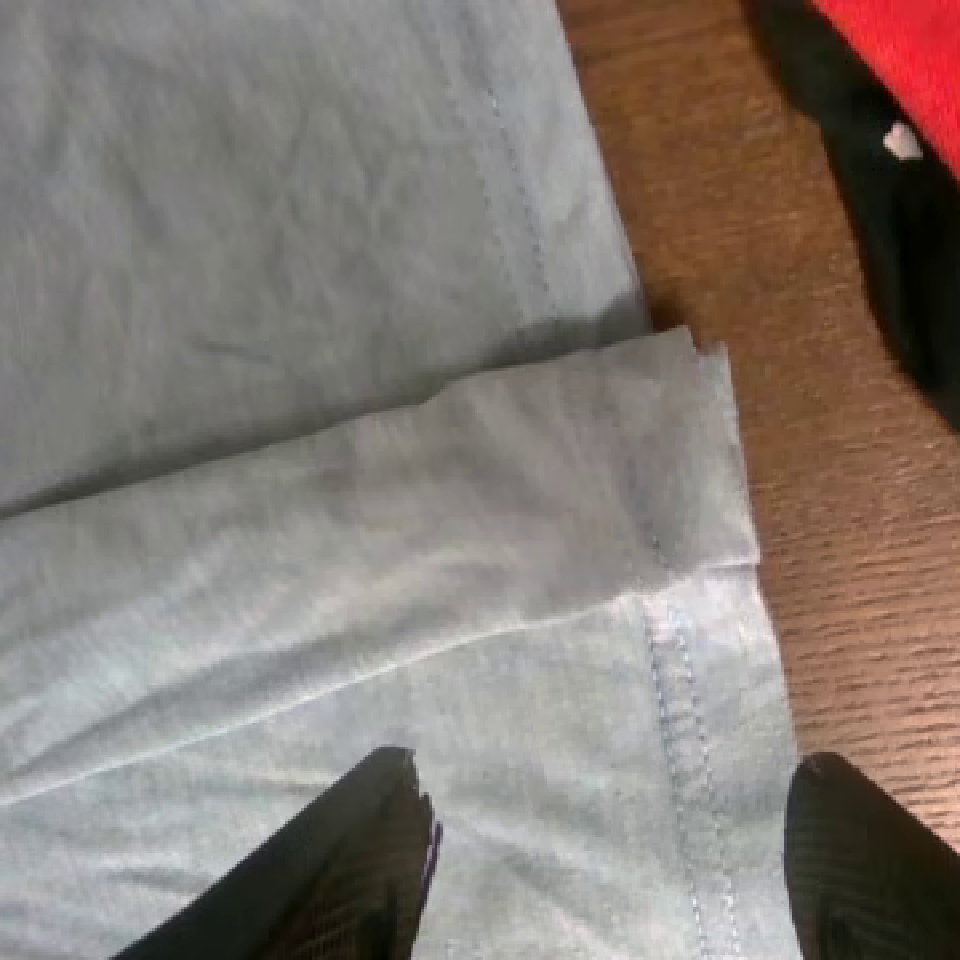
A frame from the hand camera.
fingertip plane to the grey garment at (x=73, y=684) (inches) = 2.2
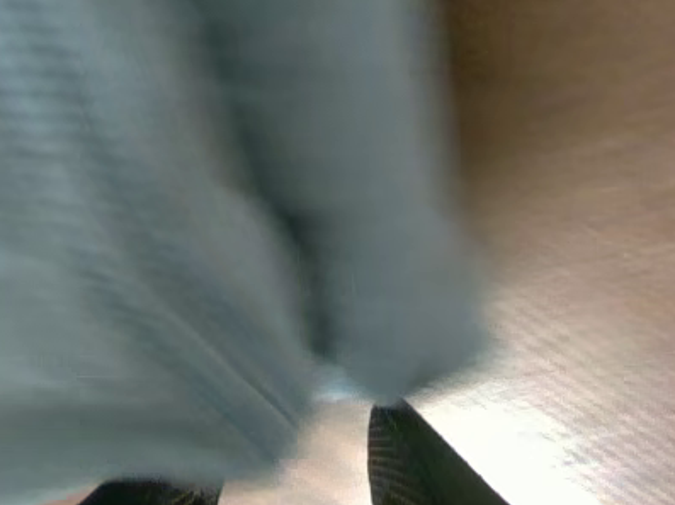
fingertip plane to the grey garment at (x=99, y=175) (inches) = 0.9
